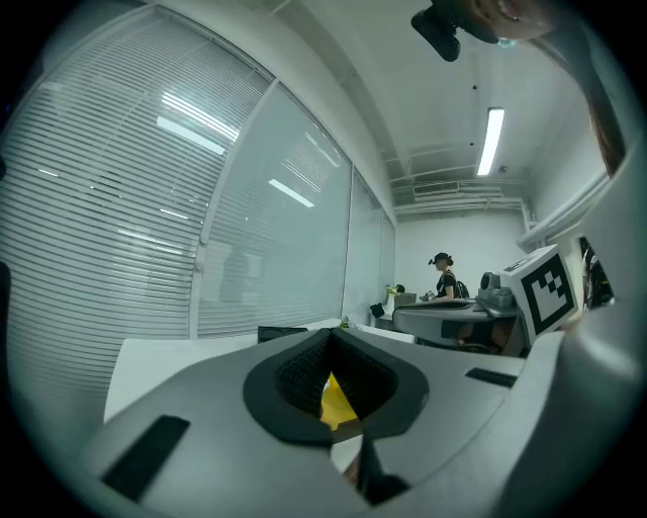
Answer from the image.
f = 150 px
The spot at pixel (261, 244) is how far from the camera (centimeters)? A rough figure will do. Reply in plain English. From the lens, the spot at pixel (261, 244) is about 70 cm away.
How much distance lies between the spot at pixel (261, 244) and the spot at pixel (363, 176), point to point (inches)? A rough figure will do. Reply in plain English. The straight-line distance between the spot at pixel (261, 244) and the spot at pixel (363, 176) is 63 in.
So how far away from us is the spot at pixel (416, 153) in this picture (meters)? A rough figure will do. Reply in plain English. From the viewpoint of this photo, the spot at pixel (416, 153) is 2.18 m away.
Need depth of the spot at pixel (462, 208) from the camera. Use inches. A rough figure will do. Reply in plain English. The distance between the lens and the spot at pixel (462, 208) is 99 in.
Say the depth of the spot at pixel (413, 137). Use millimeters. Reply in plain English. The camera is separated from the spot at pixel (413, 137) by 1888 mm.
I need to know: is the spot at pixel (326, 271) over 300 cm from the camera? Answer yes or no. No
